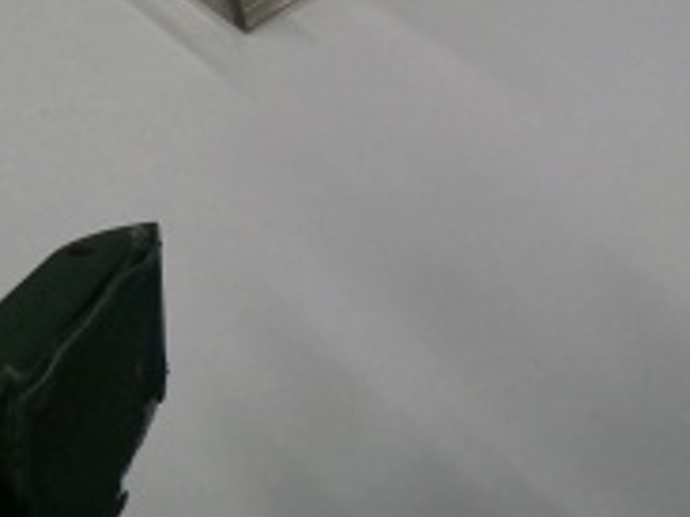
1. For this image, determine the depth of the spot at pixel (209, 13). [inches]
8.7
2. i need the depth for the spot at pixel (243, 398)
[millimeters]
152
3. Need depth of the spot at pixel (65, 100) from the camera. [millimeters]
206
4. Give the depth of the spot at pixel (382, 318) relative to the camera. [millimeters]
159
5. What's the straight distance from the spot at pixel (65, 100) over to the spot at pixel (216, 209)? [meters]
0.057
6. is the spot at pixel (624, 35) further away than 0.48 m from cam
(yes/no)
No
